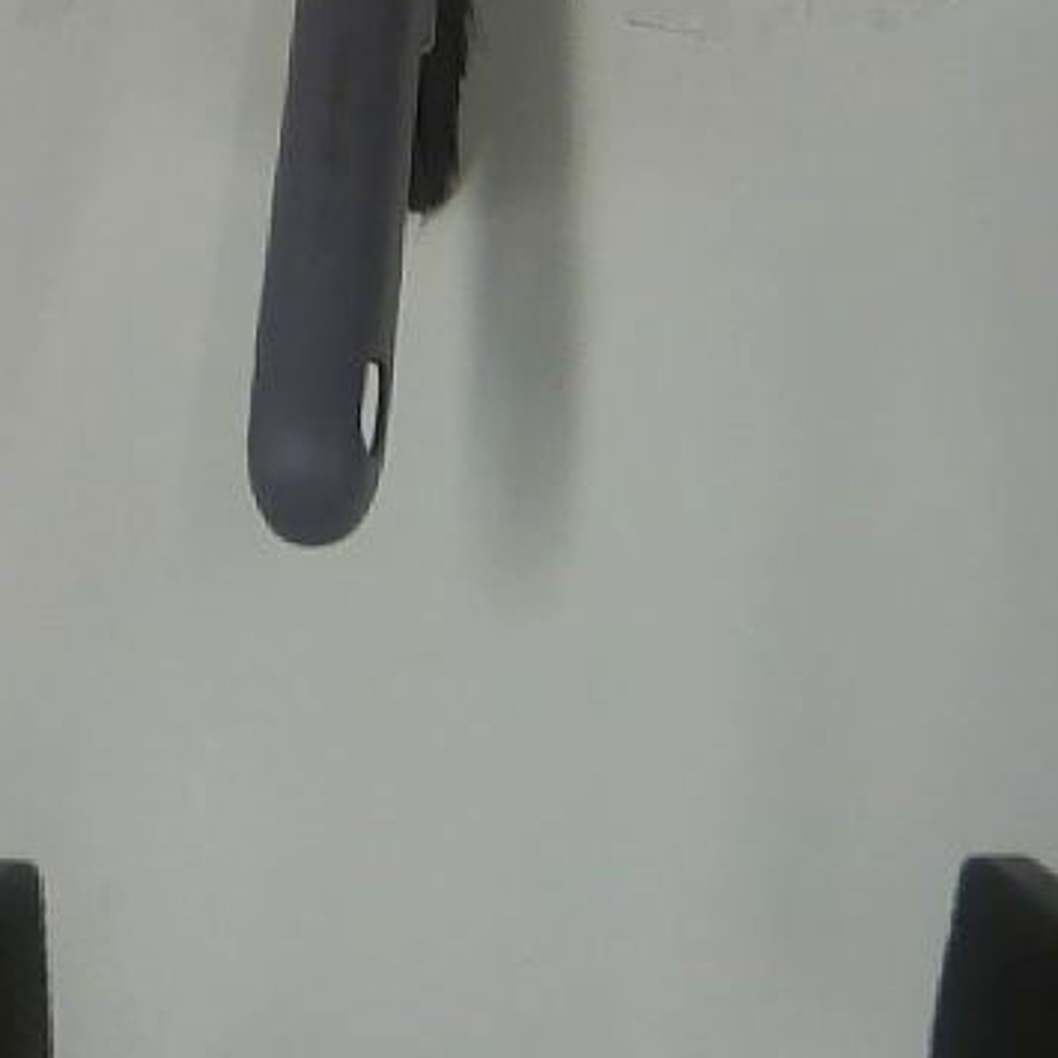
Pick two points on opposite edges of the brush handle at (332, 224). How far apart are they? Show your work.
Actual size ≈ 3.0 cm
Edges: (273, 218), (403, 233)
Size in the image = √((403 − 273)² + (233 − 218)²) = 131 px
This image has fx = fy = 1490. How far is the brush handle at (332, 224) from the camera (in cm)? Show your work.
Depth = focal length × actual size / size in the image = 1490 × 3.0 / 131 = 34.1 cm
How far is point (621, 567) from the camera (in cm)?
43.9
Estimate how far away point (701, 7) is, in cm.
46.8
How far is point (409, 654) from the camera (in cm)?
43.8
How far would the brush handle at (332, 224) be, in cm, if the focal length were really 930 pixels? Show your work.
Depth = focal length × actual size / size in the image = 930 × 3.0 / 131 = 21.3 cm
